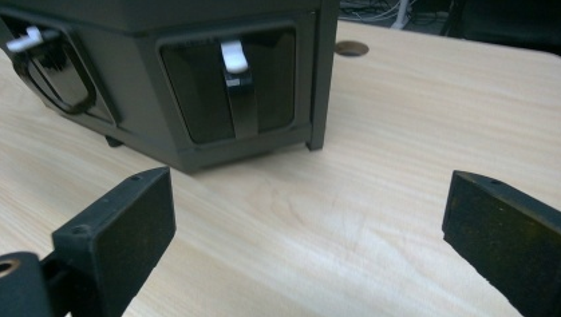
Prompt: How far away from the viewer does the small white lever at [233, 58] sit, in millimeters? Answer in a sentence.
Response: The z-distance from the camera to the small white lever at [233, 58] is 141 mm.

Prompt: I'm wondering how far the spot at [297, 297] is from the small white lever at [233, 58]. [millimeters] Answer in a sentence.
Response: In the real scene, the small white lever at [233, 58] and the spot at [297, 297] are separated by 131 mm, point to point.

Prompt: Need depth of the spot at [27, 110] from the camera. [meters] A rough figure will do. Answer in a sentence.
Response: From the lens, the spot at [27, 110] is about 0.30 m away.

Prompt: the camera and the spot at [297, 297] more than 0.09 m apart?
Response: yes

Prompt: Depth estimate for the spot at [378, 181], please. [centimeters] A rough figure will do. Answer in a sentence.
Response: The z-distance from the camera to the spot at [378, 181] is 21 cm.

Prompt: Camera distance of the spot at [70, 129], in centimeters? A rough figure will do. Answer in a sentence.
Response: From the lens, the spot at [70, 129] is about 27 cm away.

